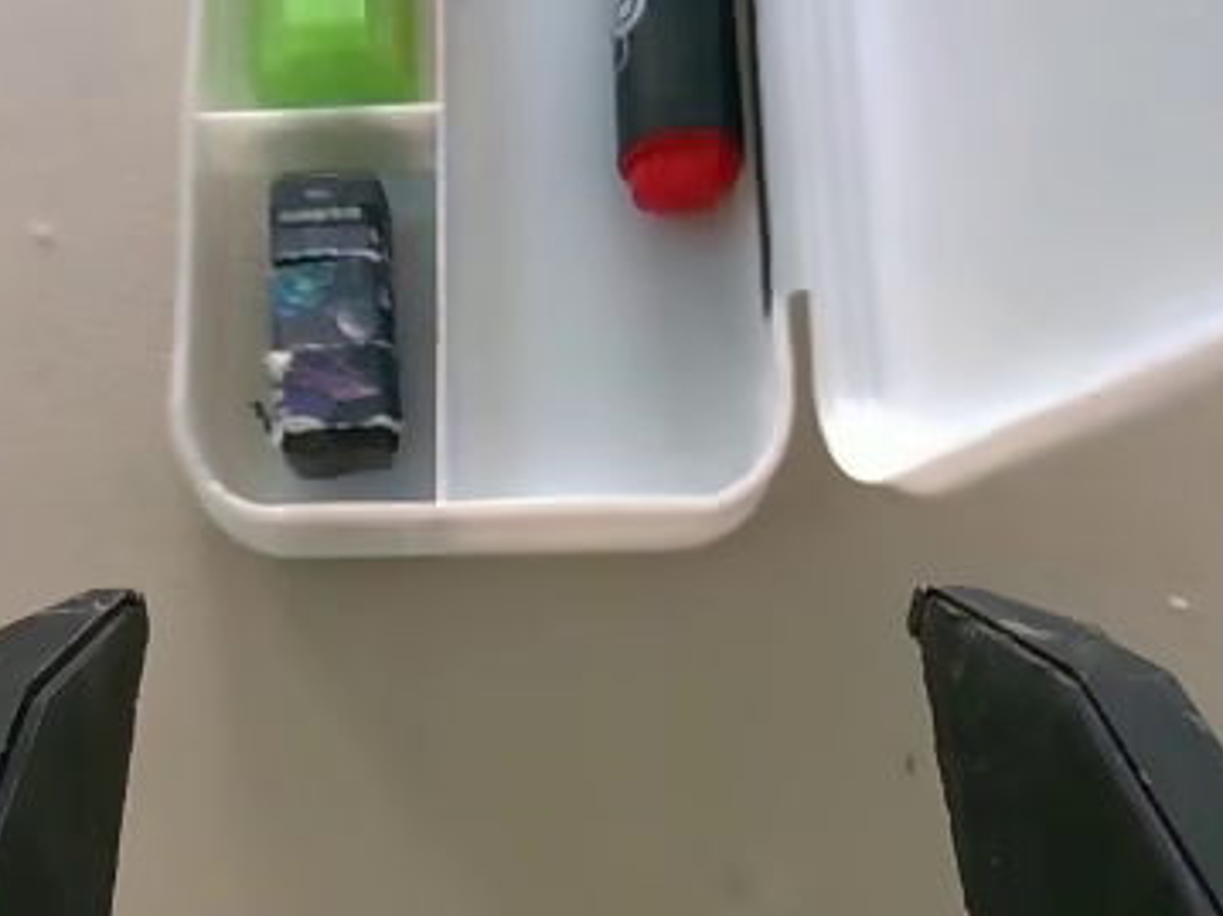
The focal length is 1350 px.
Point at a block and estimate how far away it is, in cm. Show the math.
Pixel: (332, 318)
Opposite edges: (333, 175), (333, 475)
Span in pixels = 475 - 175 = 300 px
Actual span ≈ 4.4 cm
Distance from the camera = focal length × actual span / span in pixels = 1350 × 4.4 / 300 = 19.8 cm
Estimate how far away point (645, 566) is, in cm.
19.4
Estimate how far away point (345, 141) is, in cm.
20.3
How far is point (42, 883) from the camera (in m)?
0.10
